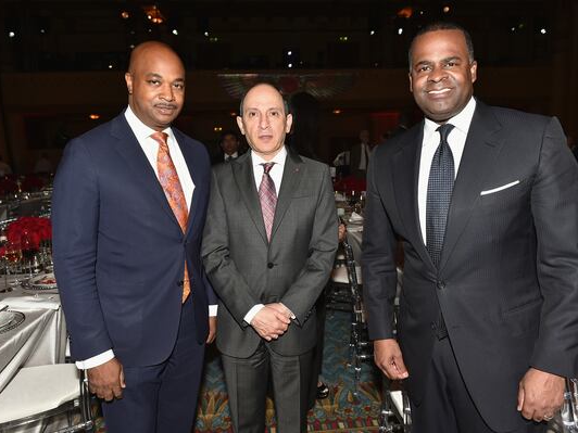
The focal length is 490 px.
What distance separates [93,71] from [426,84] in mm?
17072

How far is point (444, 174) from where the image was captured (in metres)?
1.69

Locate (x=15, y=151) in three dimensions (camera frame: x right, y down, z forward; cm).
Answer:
(-988, -236, 1788)

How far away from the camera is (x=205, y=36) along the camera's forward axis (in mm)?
21738

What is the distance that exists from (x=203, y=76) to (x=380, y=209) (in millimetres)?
15495

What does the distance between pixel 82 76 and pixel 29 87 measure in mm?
1771

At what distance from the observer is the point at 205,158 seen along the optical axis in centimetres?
233

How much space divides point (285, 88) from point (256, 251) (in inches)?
580

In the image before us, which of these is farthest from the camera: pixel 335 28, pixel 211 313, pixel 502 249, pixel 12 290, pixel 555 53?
pixel 335 28

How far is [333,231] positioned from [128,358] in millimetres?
1022

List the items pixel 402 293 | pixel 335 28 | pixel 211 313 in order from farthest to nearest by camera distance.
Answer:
pixel 335 28, pixel 211 313, pixel 402 293

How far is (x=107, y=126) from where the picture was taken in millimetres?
2014

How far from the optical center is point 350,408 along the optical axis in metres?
3.46

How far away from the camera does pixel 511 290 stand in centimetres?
161

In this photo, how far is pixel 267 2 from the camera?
56.3ft

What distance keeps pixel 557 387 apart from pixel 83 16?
24003 millimetres

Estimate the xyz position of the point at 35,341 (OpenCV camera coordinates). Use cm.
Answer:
(-140, 69, 274)

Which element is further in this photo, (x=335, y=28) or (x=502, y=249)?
(x=335, y=28)

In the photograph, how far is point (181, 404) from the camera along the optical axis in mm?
2243

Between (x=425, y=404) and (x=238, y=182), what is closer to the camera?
(x=425, y=404)

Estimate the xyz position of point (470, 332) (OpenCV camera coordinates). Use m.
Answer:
(0.61, 0.39, 1.64)

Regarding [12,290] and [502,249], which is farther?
[12,290]

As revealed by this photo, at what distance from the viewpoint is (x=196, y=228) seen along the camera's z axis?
212 centimetres
